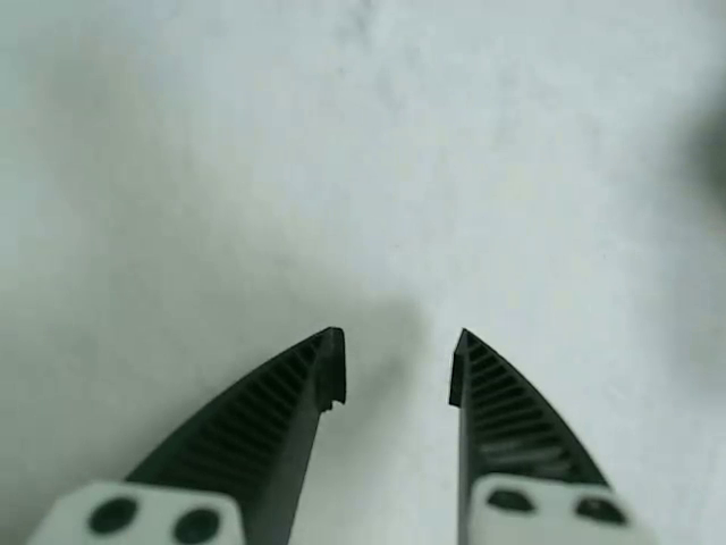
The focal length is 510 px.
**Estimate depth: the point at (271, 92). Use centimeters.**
16.0 cm

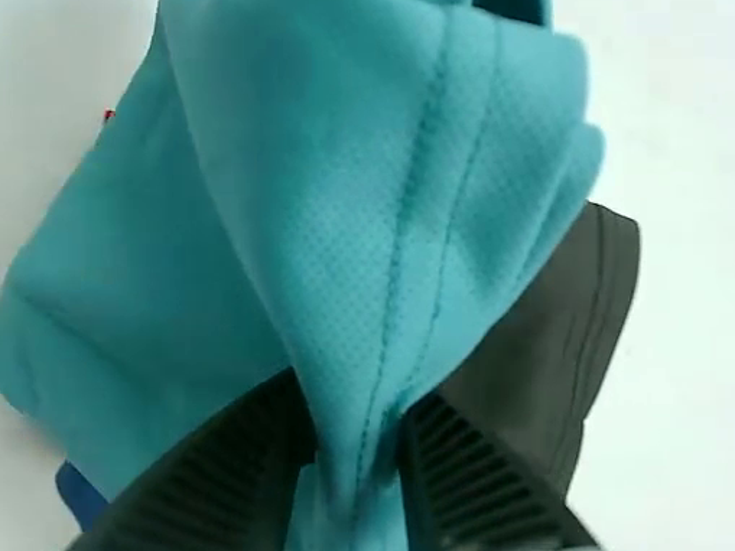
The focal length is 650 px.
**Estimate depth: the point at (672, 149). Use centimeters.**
31.4 cm

